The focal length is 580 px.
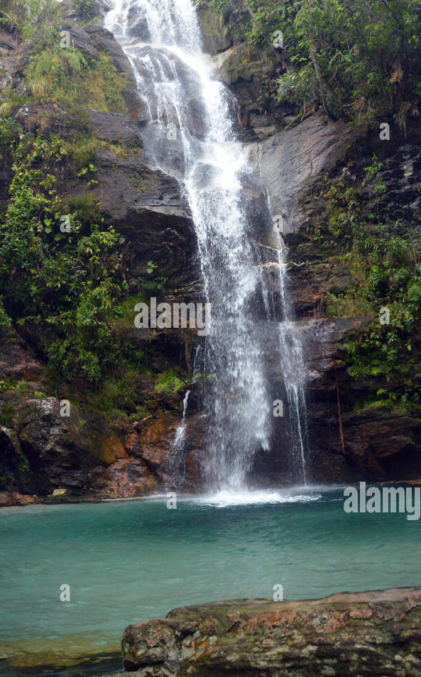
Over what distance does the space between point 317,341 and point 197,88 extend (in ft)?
51.0

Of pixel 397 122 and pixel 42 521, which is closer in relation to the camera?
pixel 42 521

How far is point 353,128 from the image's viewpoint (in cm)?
1951

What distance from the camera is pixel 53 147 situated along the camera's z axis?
19.5 m

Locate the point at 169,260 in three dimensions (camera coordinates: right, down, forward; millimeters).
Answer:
(-1326, -2476, 18458)

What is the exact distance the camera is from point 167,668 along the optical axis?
10.9 ft

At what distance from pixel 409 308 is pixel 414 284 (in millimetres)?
680

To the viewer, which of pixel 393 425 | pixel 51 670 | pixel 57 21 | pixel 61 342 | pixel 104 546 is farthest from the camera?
pixel 57 21

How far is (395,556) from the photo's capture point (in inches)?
298

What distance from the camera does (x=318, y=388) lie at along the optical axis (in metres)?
15.3

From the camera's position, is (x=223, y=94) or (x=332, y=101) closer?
(x=332, y=101)

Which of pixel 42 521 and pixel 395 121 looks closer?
pixel 42 521

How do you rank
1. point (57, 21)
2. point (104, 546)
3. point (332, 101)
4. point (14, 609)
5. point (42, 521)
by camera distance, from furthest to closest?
point (57, 21) > point (332, 101) > point (42, 521) > point (104, 546) > point (14, 609)

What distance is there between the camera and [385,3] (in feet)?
56.9

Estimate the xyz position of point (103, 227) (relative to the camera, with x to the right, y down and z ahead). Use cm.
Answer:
(-348, -360, 1865)

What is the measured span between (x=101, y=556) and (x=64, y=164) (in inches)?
583

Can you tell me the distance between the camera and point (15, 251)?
17.7m

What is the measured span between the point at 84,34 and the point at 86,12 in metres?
4.30

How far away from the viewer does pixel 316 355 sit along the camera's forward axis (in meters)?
15.6

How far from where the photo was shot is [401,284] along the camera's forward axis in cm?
1645

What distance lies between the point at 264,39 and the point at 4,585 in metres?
23.5

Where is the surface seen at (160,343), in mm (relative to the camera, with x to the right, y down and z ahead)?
(-1538, 165, 17719)

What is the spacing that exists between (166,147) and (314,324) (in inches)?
423
